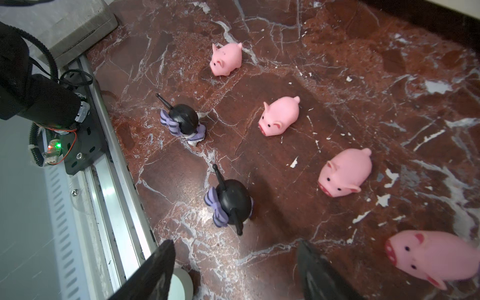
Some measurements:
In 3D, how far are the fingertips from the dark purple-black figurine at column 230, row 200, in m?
0.046m from the fingertips.
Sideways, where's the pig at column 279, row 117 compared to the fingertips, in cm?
Roughly 5.1cm right.
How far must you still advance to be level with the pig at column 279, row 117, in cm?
Around 11.4cm to go.
